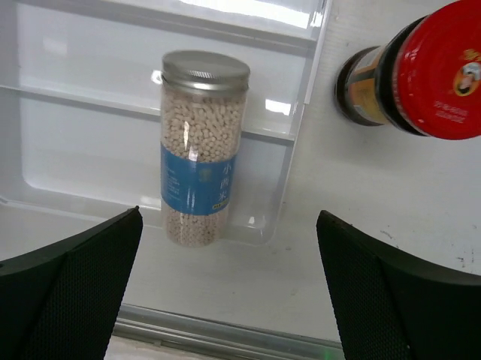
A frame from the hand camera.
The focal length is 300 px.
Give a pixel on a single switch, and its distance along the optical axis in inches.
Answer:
Not visible.
Give a pixel on the red-lidded jar, and its distance along the optical axis in inches.
Answer:
(428,71), 5.6 inches
How far to the side of the end effector does the aluminium rail at (225,334) lie?
Answer:
Left 0.5 inches.
How far am I from the ridged tray at (90,157), measured at the fingertips?
Answer:
8.2 inches.
